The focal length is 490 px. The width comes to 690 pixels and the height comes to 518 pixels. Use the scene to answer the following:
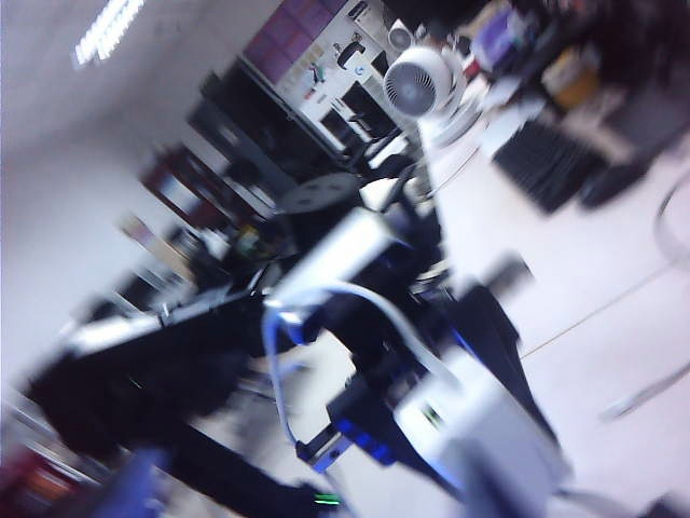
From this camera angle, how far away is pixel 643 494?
451mm

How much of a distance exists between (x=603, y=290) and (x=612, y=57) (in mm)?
623

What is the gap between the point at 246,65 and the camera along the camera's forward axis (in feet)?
17.803

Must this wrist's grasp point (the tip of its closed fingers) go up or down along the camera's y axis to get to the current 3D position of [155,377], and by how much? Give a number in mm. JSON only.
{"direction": "down", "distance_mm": 73}

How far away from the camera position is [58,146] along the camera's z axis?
5023mm

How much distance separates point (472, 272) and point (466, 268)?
0.119ft

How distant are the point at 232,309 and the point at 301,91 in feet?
17.687

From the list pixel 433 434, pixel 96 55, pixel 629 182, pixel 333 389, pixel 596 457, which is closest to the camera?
pixel 433 434

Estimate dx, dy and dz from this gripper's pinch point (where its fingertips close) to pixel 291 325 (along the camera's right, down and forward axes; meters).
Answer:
(-0.019, -0.005, 0.138)

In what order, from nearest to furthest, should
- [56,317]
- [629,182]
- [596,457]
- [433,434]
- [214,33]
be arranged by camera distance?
[433,434], [596,457], [629,182], [56,317], [214,33]

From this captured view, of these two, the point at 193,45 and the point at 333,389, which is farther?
the point at 193,45

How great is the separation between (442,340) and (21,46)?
484.1cm

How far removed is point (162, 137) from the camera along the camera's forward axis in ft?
18.527

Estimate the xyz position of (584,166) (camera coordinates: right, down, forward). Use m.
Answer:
(0.412, -0.160, 0.870)

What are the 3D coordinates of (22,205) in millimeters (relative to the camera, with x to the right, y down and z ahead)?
(-2990, -470, 4472)

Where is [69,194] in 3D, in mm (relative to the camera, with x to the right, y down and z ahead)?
(-2735, -607, 4785)

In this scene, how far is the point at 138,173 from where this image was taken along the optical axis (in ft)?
17.561

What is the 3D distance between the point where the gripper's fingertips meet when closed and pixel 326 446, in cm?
21.6

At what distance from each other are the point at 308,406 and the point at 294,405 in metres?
0.216

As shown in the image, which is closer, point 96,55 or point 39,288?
point 39,288

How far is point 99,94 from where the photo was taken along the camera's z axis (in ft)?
17.033

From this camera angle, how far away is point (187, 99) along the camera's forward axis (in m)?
5.604

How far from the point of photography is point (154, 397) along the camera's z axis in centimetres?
47.5

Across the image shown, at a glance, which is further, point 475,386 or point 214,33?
point 214,33

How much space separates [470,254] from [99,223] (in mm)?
4610

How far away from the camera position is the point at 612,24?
984mm

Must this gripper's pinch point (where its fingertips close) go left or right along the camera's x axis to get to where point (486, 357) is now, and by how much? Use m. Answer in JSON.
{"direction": "right", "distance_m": 0.080}
